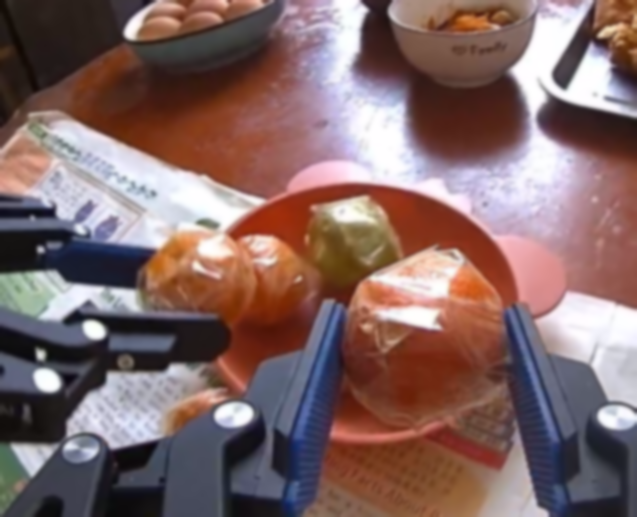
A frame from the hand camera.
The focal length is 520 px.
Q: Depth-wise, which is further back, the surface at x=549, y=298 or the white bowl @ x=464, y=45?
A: The white bowl @ x=464, y=45
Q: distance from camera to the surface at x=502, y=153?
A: 31.1cm
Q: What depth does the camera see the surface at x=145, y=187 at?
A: 35.8cm
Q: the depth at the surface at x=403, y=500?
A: 18.7cm
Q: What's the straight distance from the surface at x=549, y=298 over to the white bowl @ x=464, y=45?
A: 19.9cm
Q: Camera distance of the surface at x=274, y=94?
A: 42.1cm
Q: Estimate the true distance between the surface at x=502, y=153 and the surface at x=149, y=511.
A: 29.7cm
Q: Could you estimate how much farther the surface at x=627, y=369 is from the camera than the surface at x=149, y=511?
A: 11.5cm
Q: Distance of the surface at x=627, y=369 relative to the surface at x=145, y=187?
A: 32.0cm
